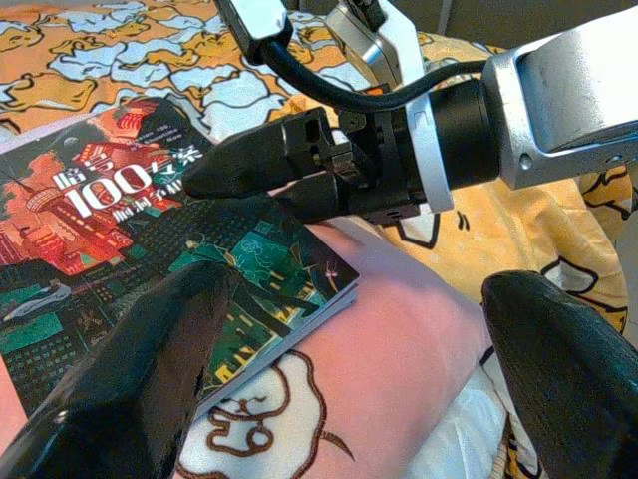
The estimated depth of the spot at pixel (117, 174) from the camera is 0.239 meters.
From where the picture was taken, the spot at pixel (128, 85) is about 0.638 meters away.
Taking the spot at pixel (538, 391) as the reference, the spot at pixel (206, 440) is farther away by 0.082 meters.
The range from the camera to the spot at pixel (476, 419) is 0.304 meters.
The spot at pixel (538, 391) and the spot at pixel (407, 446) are 0.133 meters apart.
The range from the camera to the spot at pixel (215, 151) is 0.196 meters.
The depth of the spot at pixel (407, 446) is 0.192 meters.
